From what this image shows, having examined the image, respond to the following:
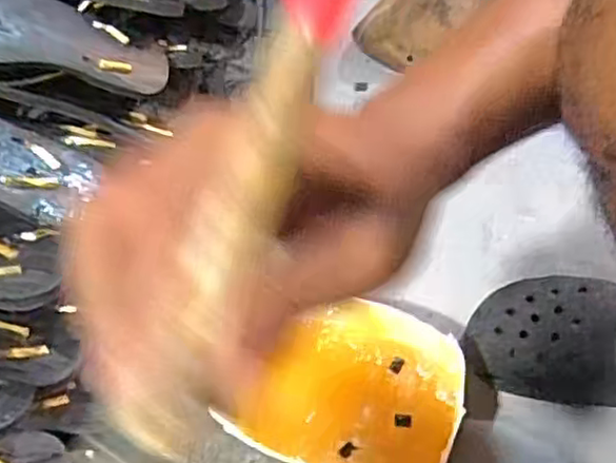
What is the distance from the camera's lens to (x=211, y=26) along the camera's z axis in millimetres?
746

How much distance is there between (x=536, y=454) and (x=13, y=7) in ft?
1.901

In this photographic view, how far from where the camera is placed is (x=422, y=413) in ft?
1.902

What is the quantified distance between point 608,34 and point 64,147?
47.7 cm

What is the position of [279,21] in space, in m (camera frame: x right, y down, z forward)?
(-0.030, -0.234, 0.765)

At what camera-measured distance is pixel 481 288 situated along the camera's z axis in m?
0.669

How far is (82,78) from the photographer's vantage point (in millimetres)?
626

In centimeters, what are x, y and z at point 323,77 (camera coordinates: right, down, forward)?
(1.9, -17.1, 76.3)

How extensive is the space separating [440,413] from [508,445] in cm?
6.2

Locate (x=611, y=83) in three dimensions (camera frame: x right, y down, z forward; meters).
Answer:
(0.092, -0.045, 0.204)

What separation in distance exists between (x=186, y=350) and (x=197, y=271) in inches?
0.71

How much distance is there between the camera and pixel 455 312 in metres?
0.676

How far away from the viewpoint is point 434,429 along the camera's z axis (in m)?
0.575

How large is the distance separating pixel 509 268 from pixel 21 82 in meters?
0.474

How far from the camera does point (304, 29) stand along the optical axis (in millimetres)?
770

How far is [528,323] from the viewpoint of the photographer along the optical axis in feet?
1.877

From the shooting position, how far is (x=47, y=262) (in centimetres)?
52.2
